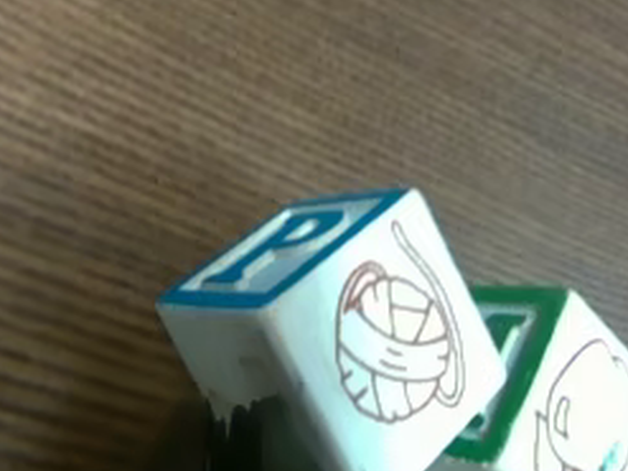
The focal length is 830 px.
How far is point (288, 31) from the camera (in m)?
0.136
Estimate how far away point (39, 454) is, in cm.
10.7
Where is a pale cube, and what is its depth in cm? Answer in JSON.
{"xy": [324, 316], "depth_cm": 9.7}
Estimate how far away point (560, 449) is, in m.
0.115
